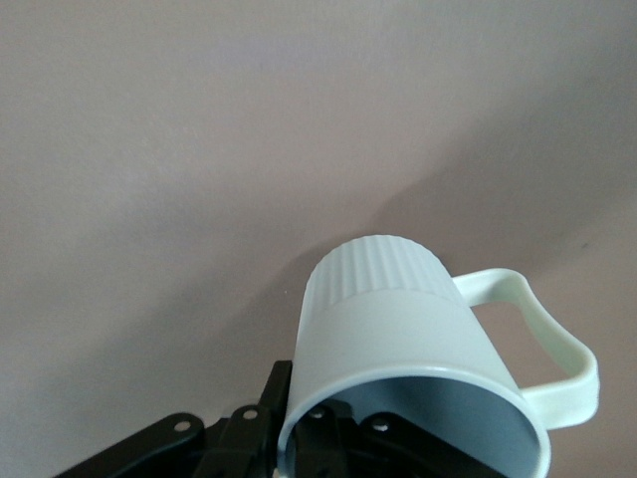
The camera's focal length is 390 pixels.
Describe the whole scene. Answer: A white mug with a ribbed band near its base lies on its side on a plain, pale surface, with its open end facing the camera and its handle to the right. Black gripper fingers reach in from the bottom edge, with one of them inside the mug's opening. Soft shadows spread across the otherwise empty surface.
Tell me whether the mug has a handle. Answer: Yes, it has a handle.
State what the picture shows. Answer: The picture shows a black gripper at the rim of a white mug against a plain, pale surface.
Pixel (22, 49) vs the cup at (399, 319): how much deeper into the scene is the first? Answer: Approximately 8.0 cm.
